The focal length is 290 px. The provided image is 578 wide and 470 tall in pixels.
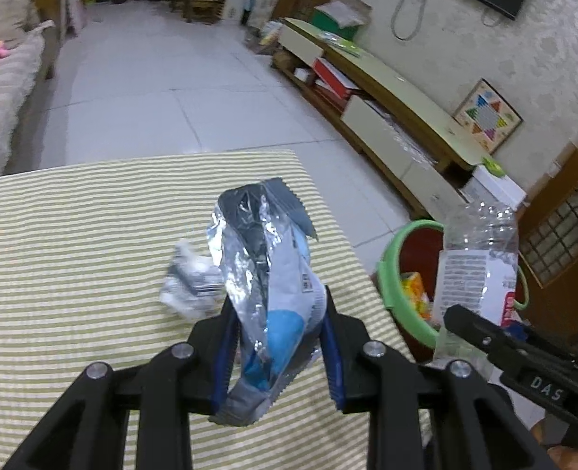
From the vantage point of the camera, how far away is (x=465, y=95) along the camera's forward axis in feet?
3.978

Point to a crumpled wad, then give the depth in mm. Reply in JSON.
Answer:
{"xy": [188, 289], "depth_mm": 271}

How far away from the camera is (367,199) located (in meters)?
1.274

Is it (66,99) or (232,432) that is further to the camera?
(66,99)

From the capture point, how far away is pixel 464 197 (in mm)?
1081

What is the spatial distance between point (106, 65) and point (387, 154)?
1.788 m

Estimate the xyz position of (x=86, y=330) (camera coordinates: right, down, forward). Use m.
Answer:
(-0.208, 0.102, 0.237)

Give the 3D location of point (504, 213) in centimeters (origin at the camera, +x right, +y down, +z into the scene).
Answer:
(15.4, -1.3, 16.6)

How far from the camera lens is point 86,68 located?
1.287 meters

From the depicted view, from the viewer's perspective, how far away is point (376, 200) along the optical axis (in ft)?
4.234

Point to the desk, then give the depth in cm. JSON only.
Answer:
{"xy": [93, 218], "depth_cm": 31.3}

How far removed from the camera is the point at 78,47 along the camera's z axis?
1.433 metres

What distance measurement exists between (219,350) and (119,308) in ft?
0.816

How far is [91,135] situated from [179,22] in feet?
6.824

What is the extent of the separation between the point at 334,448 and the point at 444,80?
1.698 metres

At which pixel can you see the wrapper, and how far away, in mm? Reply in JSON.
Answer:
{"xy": [268, 284], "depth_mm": 93}

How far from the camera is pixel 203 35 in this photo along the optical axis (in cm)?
204.8

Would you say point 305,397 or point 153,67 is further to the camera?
point 153,67

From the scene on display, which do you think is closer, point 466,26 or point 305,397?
point 305,397

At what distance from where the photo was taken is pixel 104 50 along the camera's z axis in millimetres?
1480
